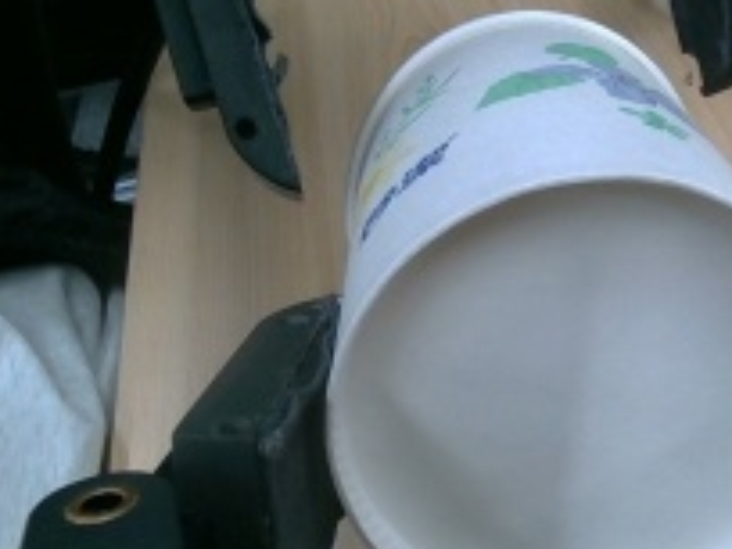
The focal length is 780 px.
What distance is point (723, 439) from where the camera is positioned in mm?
75

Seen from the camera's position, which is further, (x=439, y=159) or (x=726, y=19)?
(x=726, y=19)

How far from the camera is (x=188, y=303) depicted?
303mm

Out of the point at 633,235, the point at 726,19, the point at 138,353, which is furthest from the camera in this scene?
the point at 138,353

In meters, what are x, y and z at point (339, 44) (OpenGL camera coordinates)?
(-0.011, 0.107, -0.378)

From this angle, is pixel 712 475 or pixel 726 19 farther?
pixel 726 19

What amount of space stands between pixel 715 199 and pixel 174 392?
0.238 metres

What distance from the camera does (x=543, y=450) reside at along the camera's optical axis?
78 millimetres

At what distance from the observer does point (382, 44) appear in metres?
0.370

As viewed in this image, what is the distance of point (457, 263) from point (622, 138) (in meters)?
0.020

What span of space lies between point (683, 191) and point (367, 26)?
0.334m

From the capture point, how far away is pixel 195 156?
35.3cm

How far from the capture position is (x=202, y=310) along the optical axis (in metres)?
0.299

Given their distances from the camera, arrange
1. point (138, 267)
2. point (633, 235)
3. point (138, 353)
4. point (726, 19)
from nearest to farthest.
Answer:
point (633, 235) → point (726, 19) → point (138, 353) → point (138, 267)

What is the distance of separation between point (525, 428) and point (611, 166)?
0.092 ft

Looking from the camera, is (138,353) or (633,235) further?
(138,353)

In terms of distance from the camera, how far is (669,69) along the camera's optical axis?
31.2 centimetres

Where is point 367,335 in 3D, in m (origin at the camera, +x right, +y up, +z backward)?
(0.000, -0.006, -0.077)

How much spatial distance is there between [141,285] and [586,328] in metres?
0.263

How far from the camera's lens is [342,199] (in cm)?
31.6

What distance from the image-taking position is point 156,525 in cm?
6.7

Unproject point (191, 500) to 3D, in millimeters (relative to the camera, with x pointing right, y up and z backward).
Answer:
(-15, -20, -72)

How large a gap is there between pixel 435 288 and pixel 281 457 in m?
0.021
